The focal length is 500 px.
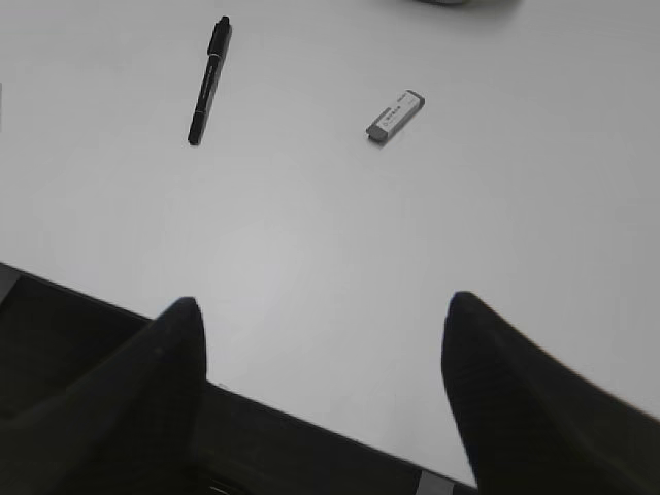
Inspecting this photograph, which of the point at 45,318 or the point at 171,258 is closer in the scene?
the point at 171,258

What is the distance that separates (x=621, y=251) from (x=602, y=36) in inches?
8.47

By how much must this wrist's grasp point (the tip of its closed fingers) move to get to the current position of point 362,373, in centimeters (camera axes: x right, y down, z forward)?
(2.0, 6.6, 19.7)

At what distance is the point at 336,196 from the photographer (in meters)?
0.380

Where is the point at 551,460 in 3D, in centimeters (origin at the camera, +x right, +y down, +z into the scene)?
(3.0, 3.2, 7.1)

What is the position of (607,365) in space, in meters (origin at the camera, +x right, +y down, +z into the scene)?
(0.174, 0.087, 0.322)

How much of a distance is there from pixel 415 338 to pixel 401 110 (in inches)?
7.22

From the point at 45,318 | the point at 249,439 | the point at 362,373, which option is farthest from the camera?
the point at 45,318

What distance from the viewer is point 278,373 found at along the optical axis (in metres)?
0.318

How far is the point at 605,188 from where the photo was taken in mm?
383

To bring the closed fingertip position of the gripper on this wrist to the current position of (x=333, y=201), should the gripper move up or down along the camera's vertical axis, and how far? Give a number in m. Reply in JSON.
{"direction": "up", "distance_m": 0.045}

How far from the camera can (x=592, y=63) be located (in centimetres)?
44.2

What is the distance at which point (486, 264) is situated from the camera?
0.353 m

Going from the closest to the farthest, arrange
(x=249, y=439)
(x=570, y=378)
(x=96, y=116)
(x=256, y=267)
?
(x=570, y=378) < (x=256, y=267) < (x=96, y=116) < (x=249, y=439)

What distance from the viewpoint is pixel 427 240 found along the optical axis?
362 mm

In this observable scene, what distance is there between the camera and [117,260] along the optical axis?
0.354 metres

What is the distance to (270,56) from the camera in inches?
17.62

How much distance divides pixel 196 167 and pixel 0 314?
3.174 feet

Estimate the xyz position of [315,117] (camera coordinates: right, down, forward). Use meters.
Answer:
(-0.014, -0.091, 0.415)

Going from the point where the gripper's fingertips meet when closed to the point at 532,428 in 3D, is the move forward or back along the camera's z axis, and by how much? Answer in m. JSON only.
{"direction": "back", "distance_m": 0.045}

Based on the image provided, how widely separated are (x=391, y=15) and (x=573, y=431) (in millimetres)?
462

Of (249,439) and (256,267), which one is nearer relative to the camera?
(256,267)

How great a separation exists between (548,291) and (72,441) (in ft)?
1.088

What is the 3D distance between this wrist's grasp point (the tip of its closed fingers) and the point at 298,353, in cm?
21.1

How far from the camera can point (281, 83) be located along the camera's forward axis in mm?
433

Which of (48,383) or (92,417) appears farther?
(48,383)
